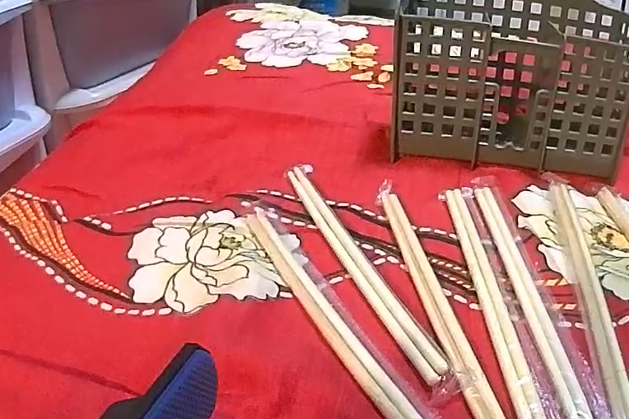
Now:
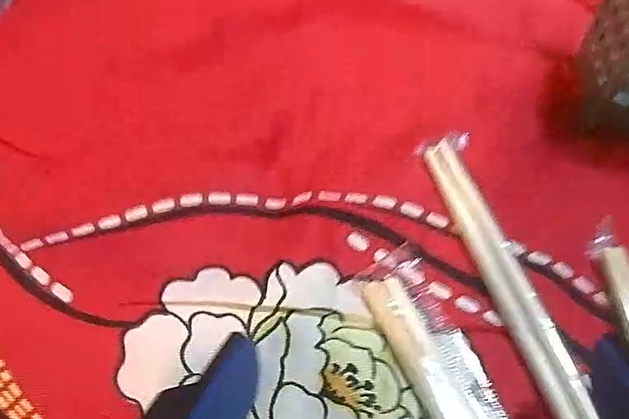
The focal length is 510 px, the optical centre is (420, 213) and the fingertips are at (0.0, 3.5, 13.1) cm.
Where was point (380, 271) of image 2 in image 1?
[255, 213]
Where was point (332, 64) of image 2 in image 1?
[247, 148]
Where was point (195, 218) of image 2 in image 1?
[171, 204]
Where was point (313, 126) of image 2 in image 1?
[235, 172]
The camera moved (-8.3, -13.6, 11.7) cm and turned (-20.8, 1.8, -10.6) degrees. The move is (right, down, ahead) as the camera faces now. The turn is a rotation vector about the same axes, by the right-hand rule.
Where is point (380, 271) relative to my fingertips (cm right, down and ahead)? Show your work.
Match in image 1: (255, 213)
Lens distortion: small
With the camera's turn undone = (255, 213) rotated by (20.8, -1.8, 10.6) degrees = (244, -17)
Shift in y = -17 - 271 = -288 px
Pixels from centre = -17 - 213 = -230 px
Depth = (focal length × move down - pixels from centre × move ahead) / shift = (510 × (-13.6) - (-230) × 11.7) / (-288) = (-6936 - (-2691)) / (-288) = -4245 / (-288) = 14.7 cm
Right of the camera = (x - centre x) × depth / focal length = (380 - 420) × 14.7 / 510 = -1.2 cm
Down from the camera = (y - centre y) × depth / focal length = (271 - 213) × 14.7 / 510 = 1.7 cm
Offset = (right, down, depth) - fingertips = (-1.2, 1.7, 14.7) - (0.0, 3.5, 13.1) = (-1.2, -1.8, 1.6) cm
Would the fingertips close on that exact spot? no
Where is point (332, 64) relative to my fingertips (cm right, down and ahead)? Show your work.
Match in image 1: (247, 148)
Lens distortion: small
With the camera's turn undone = (247, 148) rotated by (20.8, -1.8, 10.6) degrees = (240, -99)
Shift in y = -99 - 64 = -163 px
Pixels from centre = -99 - 213 = -312 px
Depth = (focal length × move down - pixels from centre × move ahead) / shift = (510 × (-13.6) - (-312) × 11.7) / (-163) = (-6936 - (-3650.4)) / (-163) = -3285.6 / (-163) = 20.2 cm
Right of the camera ≈ -3.6 cm
Down from the camera ≈ -6.2 cm
Offset = (right, down, depth) - fingertips = (-3.6, -6.2, 20.2) - (0.0, 3.5, 13.1) = (-3.6, -9.7, 7.1) cm
Would the fingertips close on that exact spot? no
